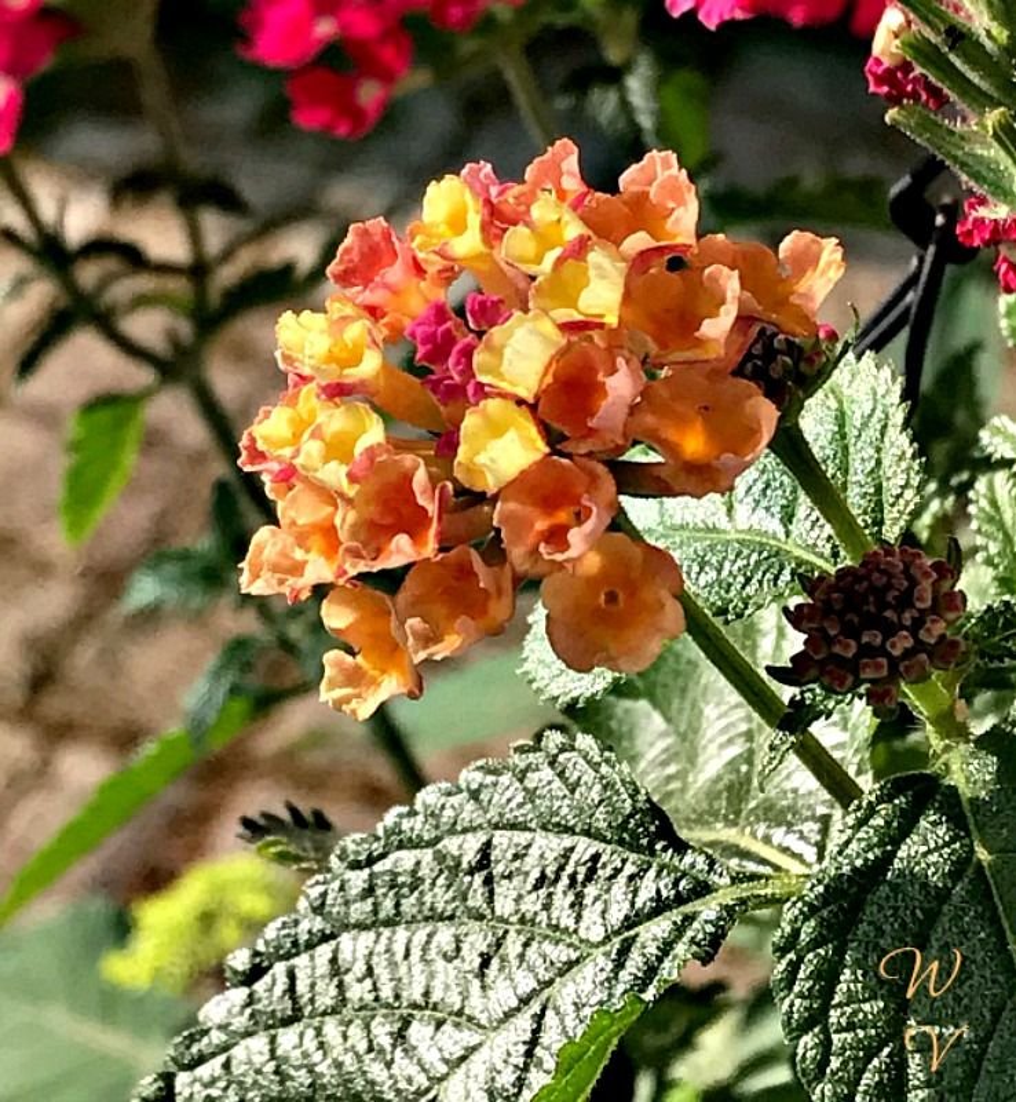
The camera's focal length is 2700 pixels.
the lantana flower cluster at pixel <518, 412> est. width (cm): 3.9
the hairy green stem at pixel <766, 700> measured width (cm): 0.2
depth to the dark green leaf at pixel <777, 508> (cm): 18.6
